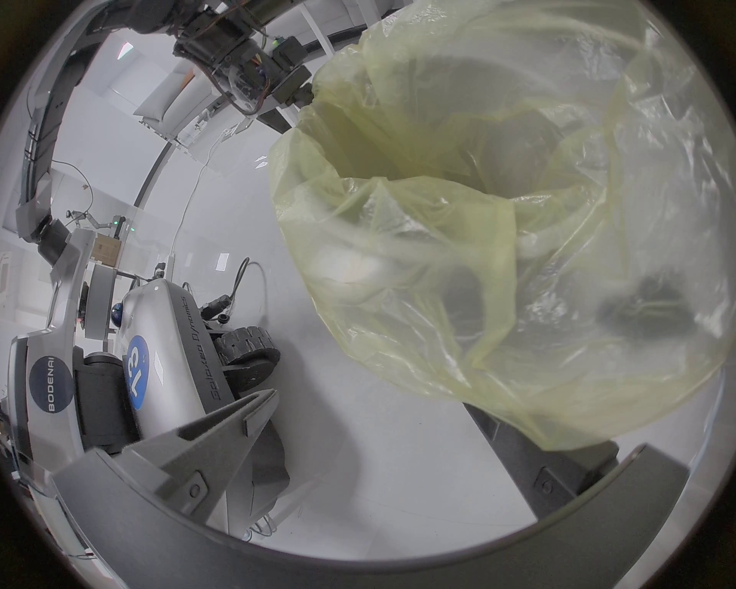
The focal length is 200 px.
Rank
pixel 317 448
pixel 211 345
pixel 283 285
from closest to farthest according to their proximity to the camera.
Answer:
pixel 211 345 < pixel 317 448 < pixel 283 285

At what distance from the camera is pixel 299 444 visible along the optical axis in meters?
0.323

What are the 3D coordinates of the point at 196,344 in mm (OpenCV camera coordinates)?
(-222, 63, 204)

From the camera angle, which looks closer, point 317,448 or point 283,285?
point 317,448

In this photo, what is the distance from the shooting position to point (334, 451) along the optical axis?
301 mm

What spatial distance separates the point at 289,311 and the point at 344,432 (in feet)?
0.822

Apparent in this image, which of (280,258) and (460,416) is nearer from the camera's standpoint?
(460,416)

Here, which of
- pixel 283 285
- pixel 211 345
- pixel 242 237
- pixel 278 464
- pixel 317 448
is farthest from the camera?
pixel 242 237

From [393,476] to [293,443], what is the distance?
20.4 centimetres

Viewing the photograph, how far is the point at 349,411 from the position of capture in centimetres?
30.8

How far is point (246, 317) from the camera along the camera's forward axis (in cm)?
42.5

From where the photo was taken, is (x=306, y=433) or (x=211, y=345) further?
(x=306, y=433)

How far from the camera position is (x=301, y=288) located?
0.385 meters

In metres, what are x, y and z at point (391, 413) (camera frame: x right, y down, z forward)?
(0.038, 0.187, 0.287)

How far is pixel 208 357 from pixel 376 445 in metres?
0.288

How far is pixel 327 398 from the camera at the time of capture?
1.064ft

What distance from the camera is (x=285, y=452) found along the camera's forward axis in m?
0.328

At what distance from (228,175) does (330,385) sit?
850 millimetres

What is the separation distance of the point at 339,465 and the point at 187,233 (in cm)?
98.3

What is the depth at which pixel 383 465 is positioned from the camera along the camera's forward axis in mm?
271

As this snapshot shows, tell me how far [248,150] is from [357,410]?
3.119 feet

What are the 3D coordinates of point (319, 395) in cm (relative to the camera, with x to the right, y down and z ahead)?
(-8.6, 17.8, 33.0)

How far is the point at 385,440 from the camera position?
28.0 cm
